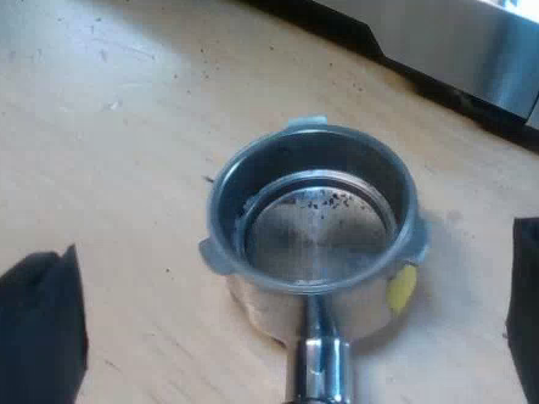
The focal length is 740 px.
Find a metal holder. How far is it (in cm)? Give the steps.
Position in the image: (319, 228)
Endpoints: (262, 139), (374, 333)
Apparent size = sqrt((374 - 262)^2 + (333 - 139)^2) = 224 px
Real size ≈ 6.3 cm
Distance = focal length * real size / apparent size = 740 * 6.3 / 224 = 20.8 cm
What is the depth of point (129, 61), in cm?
29.6
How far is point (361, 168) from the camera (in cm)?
22.7
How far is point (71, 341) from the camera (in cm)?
10.4
